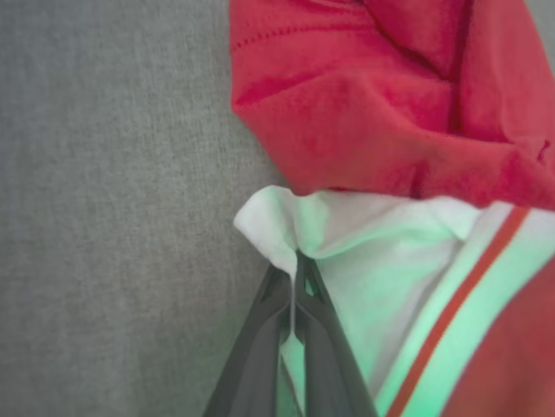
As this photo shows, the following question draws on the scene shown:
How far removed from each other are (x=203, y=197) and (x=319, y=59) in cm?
6.1

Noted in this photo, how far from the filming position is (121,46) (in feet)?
0.314

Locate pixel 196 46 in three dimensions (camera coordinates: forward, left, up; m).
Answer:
(0.101, 0.029, 0.057)

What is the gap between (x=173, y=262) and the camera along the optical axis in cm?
9.6

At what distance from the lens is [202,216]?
0.099m

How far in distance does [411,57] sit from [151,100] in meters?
0.095

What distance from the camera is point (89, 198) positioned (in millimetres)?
92

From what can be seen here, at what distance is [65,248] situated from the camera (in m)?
0.090

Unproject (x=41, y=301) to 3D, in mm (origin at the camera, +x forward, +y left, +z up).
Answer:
(88, 73, -29)

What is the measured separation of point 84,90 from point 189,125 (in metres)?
0.035

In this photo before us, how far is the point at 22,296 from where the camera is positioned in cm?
8.8

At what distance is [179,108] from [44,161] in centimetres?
4.5

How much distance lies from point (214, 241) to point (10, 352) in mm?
70

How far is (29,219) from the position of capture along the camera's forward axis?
89mm

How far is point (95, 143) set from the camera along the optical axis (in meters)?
0.093

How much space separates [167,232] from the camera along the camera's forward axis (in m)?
0.096

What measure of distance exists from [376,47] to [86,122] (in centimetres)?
10.4

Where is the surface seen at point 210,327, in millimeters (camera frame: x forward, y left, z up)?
(98, 23, -41)
